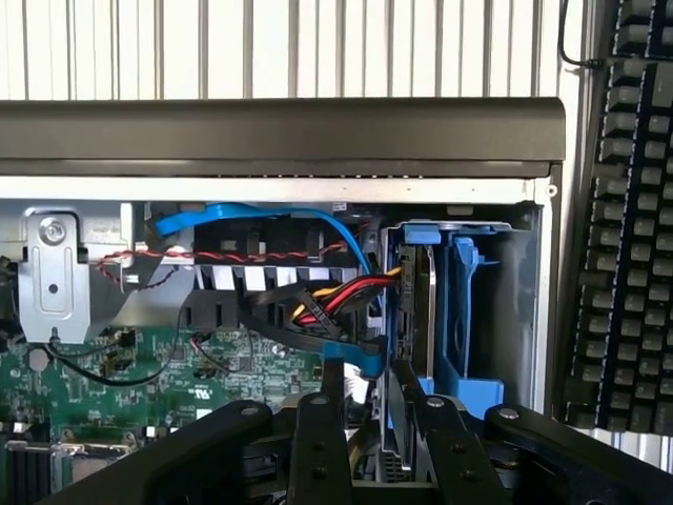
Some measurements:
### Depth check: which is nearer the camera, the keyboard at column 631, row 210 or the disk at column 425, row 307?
The disk

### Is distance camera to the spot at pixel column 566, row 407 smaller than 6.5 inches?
No

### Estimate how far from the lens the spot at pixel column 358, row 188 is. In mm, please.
185 millimetres

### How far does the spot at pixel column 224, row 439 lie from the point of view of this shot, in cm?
8.8 centimetres

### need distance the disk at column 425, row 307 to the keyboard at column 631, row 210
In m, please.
0.222 metres

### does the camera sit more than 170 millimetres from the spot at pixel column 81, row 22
Yes

